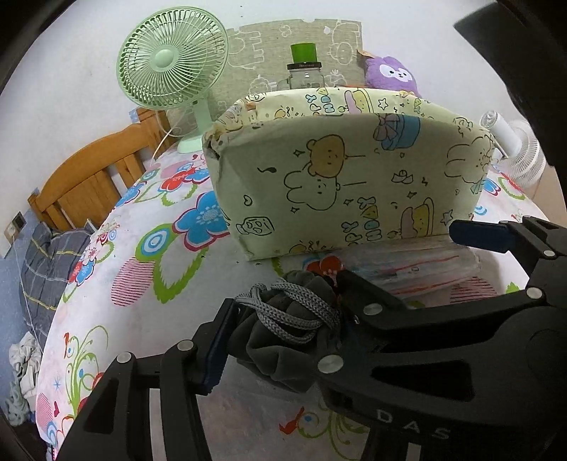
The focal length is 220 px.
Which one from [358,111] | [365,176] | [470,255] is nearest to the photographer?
[365,176]

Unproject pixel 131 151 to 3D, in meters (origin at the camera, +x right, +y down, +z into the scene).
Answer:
(-0.471, -0.293, 0.494)

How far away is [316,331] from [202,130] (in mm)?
488

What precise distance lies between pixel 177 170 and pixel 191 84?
16.3 cm

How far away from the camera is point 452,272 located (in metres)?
0.13

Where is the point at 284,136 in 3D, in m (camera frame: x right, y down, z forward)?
(-0.001, -0.051, 0.090)

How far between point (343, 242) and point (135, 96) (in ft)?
1.45

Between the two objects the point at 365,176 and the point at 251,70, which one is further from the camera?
the point at 251,70

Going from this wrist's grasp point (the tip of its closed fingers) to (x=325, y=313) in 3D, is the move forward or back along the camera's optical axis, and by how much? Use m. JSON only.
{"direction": "back", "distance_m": 0.039}

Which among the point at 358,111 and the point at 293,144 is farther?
the point at 358,111

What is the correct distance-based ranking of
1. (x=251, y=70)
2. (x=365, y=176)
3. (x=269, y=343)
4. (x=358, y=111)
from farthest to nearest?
1. (x=251, y=70)
2. (x=358, y=111)
3. (x=365, y=176)
4. (x=269, y=343)

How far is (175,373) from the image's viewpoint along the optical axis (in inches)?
2.29

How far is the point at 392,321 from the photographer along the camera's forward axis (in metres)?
0.06

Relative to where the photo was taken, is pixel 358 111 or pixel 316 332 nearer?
pixel 316 332

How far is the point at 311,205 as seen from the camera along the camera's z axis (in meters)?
0.12

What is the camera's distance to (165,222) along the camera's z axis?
0.22 m

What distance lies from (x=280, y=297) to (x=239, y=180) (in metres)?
0.06

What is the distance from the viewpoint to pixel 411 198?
0.12 meters

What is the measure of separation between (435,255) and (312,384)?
13.4 cm

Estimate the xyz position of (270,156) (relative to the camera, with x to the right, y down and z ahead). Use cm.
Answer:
(-0.7, -4.4, 9.7)

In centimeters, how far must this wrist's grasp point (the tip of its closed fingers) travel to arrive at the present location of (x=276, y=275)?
2.9

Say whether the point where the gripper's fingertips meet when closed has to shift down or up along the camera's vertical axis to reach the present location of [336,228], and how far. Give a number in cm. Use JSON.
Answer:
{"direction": "up", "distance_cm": 4.7}

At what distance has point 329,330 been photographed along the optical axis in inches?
3.65

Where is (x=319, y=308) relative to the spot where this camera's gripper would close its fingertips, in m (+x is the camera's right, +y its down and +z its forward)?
(0.015, -0.008, -0.038)

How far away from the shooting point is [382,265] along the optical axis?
14.6cm

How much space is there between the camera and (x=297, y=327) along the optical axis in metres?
0.09
